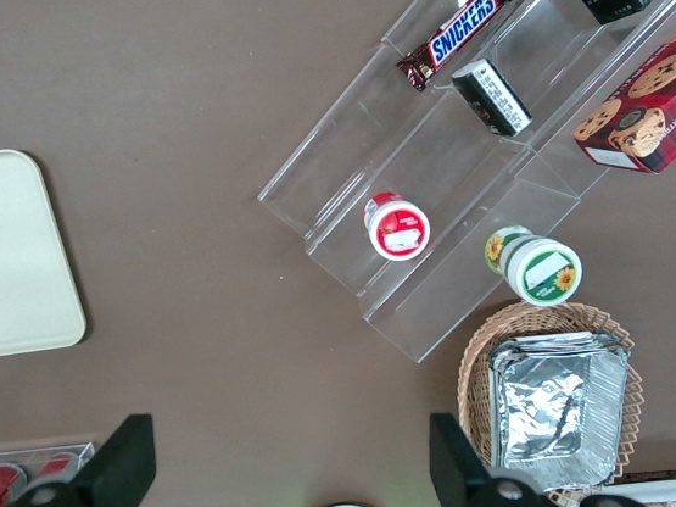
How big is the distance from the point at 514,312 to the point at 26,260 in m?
0.608

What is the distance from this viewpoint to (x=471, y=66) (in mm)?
417

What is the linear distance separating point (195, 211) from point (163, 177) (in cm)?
5.4

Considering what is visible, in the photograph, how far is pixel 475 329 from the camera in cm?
65.1

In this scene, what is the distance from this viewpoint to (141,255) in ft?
1.953

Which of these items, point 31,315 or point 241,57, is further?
point 31,315

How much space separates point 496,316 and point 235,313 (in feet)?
1.094

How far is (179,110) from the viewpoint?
54.7 cm

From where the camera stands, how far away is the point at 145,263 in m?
0.598

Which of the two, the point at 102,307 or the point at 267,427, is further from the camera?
the point at 267,427

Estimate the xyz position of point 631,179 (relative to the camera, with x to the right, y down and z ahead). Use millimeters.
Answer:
(358, -90, 604)

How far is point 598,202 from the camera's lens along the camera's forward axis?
61.1 centimetres

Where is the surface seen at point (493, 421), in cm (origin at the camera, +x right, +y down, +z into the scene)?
(19.3, 20.8, 60.8)

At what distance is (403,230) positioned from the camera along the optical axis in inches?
15.87

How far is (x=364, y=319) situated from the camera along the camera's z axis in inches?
24.83

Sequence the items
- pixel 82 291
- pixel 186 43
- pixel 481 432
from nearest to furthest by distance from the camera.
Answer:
pixel 186 43, pixel 82 291, pixel 481 432

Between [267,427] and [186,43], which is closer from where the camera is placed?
[186,43]

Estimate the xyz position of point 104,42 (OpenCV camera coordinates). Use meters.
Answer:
(-0.255, -0.230, 0.522)

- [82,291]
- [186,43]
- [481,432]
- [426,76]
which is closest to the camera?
[426,76]

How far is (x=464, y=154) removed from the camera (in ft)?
1.920

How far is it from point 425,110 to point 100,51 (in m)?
0.368

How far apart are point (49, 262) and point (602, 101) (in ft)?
2.229

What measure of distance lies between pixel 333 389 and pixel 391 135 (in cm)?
34.6
